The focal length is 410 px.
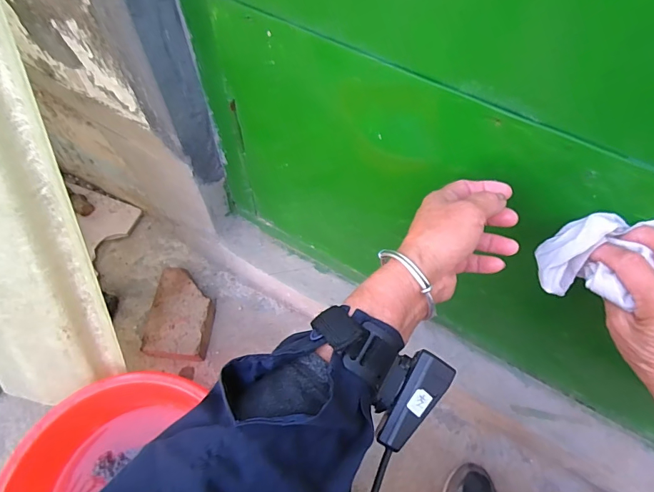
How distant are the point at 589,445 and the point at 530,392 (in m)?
0.11

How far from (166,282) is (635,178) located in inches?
28.55

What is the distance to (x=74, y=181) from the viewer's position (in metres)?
0.93

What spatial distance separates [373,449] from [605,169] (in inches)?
21.82

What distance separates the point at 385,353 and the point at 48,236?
1.342 ft

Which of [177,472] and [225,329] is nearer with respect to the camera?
[177,472]

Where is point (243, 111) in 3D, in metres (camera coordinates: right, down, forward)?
(-0.106, -0.171, 0.520)

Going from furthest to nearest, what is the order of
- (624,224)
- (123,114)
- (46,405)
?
1. (46,405)
2. (123,114)
3. (624,224)

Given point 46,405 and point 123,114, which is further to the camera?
point 46,405

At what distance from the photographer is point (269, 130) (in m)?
0.52

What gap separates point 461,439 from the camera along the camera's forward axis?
27.40 inches

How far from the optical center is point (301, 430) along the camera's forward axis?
24.3 centimetres

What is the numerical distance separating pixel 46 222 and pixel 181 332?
0.34 metres

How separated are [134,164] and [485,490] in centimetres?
77.1

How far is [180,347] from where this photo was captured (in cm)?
72.2

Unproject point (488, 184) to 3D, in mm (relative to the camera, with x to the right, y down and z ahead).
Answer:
(142, -54, 358)

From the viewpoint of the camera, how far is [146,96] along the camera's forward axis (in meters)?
0.51

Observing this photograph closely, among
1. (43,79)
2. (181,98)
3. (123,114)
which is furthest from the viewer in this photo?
(43,79)

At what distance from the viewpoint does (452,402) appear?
28.32 inches

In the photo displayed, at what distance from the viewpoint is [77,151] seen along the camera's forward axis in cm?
79.7

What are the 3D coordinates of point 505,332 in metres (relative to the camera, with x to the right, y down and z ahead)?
(0.281, 0.136, 0.644)

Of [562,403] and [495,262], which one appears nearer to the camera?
[495,262]

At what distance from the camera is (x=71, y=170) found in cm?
89.5
